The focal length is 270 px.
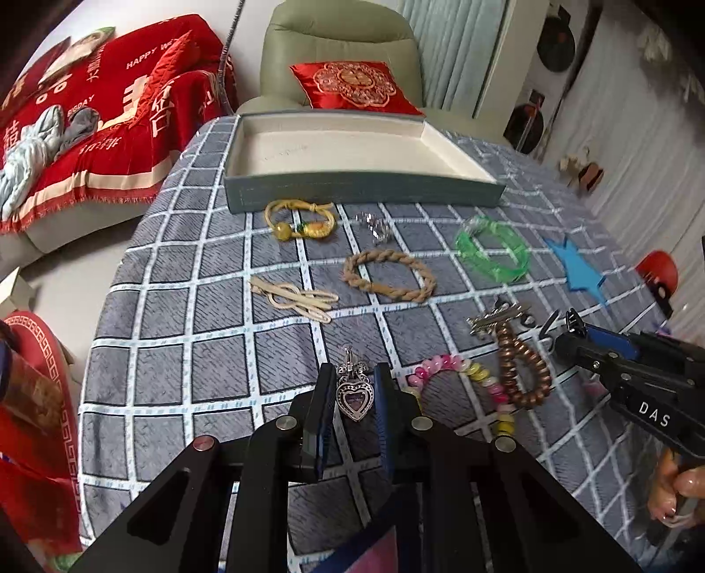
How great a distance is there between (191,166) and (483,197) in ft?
1.107

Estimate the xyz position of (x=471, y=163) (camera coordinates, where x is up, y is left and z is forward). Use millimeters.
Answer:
(184, -154, 306)

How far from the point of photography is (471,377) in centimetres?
15.0

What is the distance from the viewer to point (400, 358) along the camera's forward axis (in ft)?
0.500

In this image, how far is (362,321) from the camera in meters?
0.163

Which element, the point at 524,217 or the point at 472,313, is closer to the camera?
the point at 472,313

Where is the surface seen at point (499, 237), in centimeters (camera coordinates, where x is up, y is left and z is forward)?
(6.6, -14.8, 24.7)

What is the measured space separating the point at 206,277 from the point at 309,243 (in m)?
0.079

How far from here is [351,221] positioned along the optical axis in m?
0.221

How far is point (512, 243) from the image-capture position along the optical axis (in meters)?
0.238

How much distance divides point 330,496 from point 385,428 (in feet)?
0.196

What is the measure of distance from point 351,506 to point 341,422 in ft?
0.144

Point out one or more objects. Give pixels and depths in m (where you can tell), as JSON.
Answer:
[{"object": "tan braided bracelet", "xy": [390, 276]}, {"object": "yellow cord bracelet", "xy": [298, 218]}, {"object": "open grey-walled tray", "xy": [362, 195], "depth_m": 0.230}, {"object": "silver heart pendant", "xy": [354, 398], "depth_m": 0.129}, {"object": "silver ring", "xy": [374, 226]}, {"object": "green armchair", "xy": [338, 53]}]

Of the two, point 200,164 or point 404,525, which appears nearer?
point 404,525

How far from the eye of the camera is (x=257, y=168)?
0.829ft

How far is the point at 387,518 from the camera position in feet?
0.320

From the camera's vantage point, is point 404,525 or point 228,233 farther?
point 228,233

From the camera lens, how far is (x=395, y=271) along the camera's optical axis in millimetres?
193
